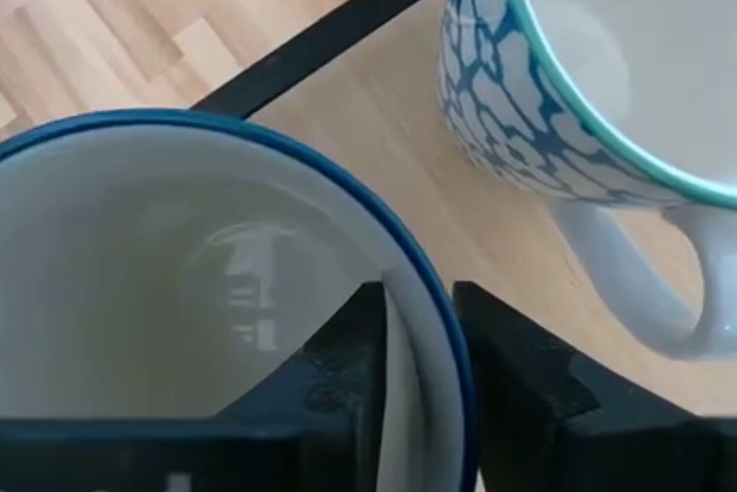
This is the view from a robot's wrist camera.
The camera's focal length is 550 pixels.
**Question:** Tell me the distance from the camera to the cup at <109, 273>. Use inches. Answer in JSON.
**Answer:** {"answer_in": 4.6}

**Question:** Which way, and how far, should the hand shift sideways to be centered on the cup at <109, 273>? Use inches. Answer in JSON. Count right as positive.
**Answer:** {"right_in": -2.6}

